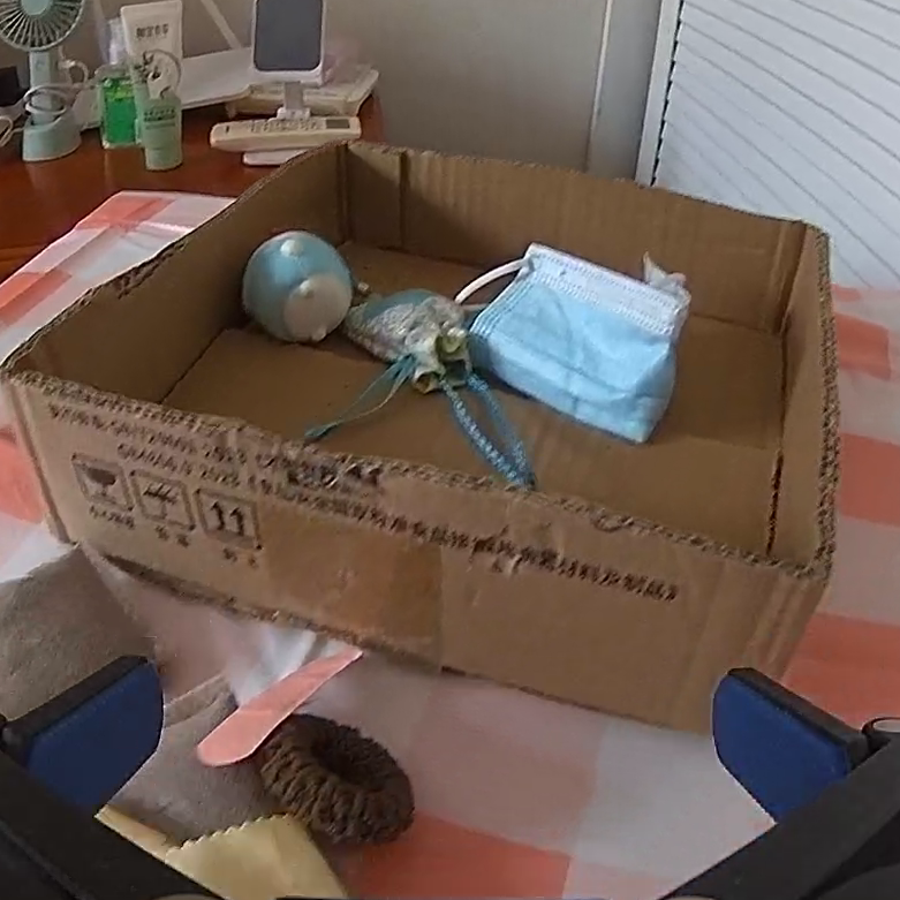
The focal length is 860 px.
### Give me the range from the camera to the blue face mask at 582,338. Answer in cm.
33.1 cm, roughly.

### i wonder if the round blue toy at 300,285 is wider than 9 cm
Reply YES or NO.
NO

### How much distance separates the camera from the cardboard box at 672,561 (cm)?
20.2 cm.

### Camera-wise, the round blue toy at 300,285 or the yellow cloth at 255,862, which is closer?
The yellow cloth is closest.

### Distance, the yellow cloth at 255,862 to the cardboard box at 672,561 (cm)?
It's about 12.5 cm.

